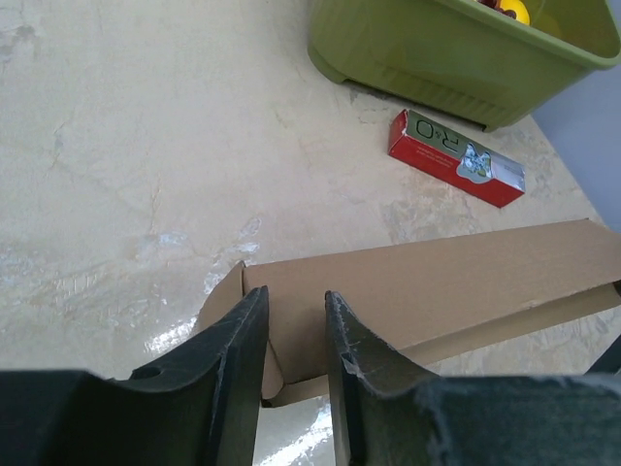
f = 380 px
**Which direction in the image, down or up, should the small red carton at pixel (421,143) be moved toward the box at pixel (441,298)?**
down

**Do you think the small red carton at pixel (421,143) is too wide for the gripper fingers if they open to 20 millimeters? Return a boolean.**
True

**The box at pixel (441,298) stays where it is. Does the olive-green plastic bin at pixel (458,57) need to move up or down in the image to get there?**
down

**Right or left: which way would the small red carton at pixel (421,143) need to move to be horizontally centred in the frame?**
left

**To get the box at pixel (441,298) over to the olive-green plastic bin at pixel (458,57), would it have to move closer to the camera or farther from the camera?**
farther

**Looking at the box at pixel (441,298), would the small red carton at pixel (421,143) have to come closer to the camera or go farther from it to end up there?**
closer

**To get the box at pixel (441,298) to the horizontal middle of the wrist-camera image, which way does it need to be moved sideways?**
left

